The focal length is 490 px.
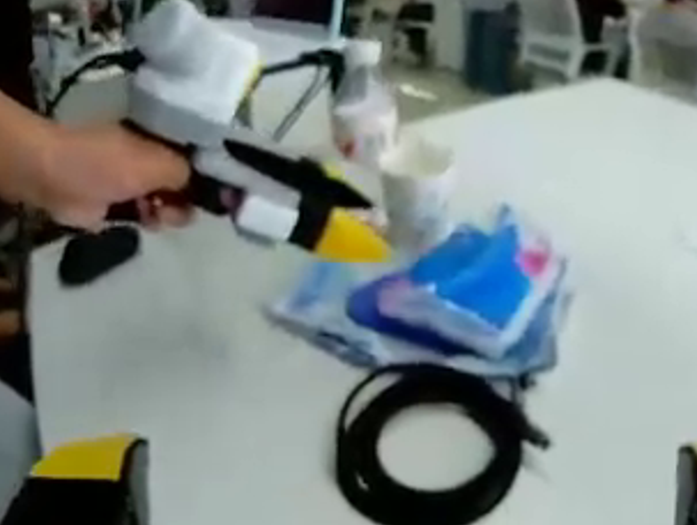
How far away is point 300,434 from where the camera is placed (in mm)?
288

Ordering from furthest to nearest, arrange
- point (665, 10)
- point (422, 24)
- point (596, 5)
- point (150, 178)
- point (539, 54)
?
point (422, 24)
point (539, 54)
point (596, 5)
point (665, 10)
point (150, 178)

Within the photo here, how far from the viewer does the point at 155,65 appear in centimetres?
23.3

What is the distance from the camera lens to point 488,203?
19.89 inches

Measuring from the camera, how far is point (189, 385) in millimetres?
328

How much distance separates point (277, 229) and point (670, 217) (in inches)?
16.73

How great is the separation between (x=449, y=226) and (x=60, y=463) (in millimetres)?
426

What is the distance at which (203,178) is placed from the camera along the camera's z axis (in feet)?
0.899

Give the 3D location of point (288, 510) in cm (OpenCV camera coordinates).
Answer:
(-3.6, 13.6, 24.4)

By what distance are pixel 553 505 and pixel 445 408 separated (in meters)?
0.093

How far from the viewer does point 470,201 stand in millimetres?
513

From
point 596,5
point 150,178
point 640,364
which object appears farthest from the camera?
point 596,5

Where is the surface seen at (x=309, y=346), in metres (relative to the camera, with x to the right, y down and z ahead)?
(-0.029, 0.062, 0.353)

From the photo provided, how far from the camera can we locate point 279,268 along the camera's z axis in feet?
1.449

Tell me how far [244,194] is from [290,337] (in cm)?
12.7

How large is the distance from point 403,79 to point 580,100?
3390mm

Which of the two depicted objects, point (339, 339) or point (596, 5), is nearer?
point (339, 339)

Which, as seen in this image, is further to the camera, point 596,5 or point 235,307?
point 596,5

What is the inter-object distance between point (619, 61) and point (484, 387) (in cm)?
311.4

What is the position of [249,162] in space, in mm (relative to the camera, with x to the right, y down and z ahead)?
(-65, -64, 308)

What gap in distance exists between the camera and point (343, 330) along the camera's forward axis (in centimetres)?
35.2

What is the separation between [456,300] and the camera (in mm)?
311

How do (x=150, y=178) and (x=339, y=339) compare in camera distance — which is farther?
(x=339, y=339)
